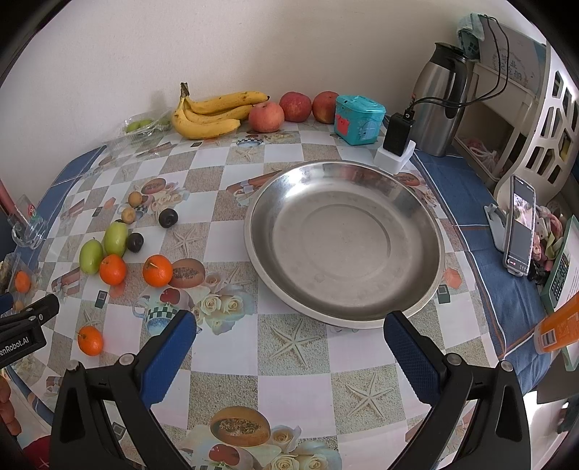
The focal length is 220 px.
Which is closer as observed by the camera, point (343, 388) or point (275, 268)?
point (343, 388)

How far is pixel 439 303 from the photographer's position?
0.691 ft

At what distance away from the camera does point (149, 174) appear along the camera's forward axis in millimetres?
347

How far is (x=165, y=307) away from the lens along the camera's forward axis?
0.688 ft

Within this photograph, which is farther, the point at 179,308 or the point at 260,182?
the point at 260,182

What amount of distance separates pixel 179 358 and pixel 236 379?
116 mm

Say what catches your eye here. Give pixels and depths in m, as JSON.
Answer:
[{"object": "large empty steel plate", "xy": [344, 239], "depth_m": 0.262}, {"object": "teal box", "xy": [358, 119], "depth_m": 0.334}]

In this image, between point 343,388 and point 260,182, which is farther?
point 260,182

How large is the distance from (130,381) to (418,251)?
29.1 cm

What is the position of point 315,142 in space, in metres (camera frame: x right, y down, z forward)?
(0.051, -0.200, 0.383)

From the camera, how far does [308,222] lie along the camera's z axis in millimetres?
276

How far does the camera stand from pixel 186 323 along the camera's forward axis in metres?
0.093

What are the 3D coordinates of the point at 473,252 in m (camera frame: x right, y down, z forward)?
(0.277, 0.006, 0.248)

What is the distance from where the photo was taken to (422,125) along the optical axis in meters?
0.370

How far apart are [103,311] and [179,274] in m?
0.124

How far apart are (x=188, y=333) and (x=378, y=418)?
0.183 meters

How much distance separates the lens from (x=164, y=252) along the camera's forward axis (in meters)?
0.251

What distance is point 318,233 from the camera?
0.875ft
